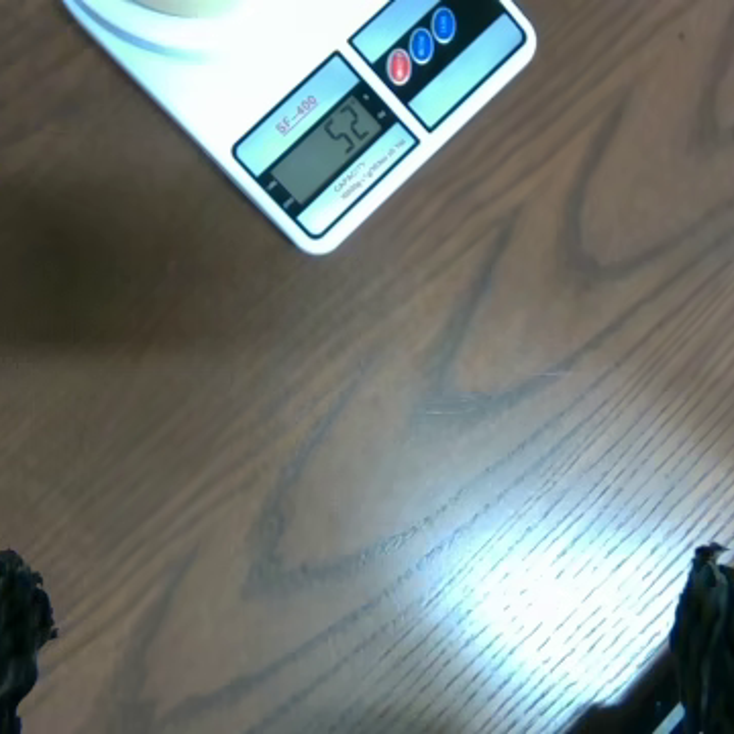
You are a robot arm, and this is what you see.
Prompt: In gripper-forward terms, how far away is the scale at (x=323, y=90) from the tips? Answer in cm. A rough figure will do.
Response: 25 cm

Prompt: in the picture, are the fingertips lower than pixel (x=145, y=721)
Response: no

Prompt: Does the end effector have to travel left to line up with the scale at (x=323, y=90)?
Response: yes

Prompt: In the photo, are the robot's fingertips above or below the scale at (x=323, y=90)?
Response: below

